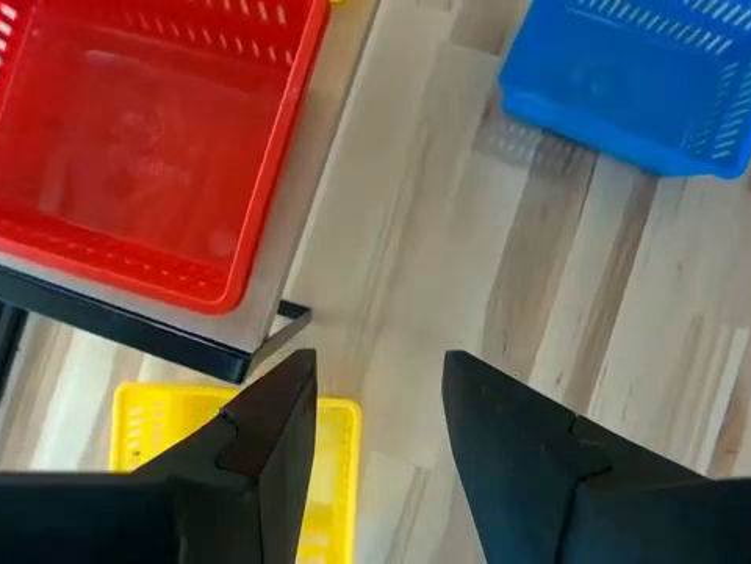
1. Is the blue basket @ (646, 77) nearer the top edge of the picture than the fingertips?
yes
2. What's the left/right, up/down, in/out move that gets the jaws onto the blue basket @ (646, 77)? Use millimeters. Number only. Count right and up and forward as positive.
+206, +74, +293
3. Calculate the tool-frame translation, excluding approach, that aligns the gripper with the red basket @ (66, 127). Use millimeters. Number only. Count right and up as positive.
-134, +46
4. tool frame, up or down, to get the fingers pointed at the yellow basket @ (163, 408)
down
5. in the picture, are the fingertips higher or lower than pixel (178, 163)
lower
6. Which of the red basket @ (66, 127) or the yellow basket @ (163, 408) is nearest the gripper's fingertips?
red basket
